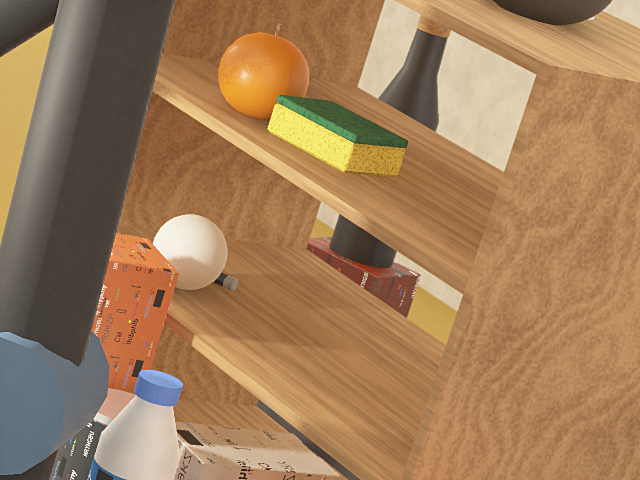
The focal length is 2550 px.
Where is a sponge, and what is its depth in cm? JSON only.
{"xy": [337, 136], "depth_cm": 179.2}
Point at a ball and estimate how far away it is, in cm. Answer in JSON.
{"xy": [193, 250], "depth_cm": 189.2}
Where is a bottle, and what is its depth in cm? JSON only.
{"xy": [142, 434], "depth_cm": 167.3}
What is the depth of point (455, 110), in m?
5.772
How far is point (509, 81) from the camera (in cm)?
563.5
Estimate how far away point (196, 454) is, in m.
1.836
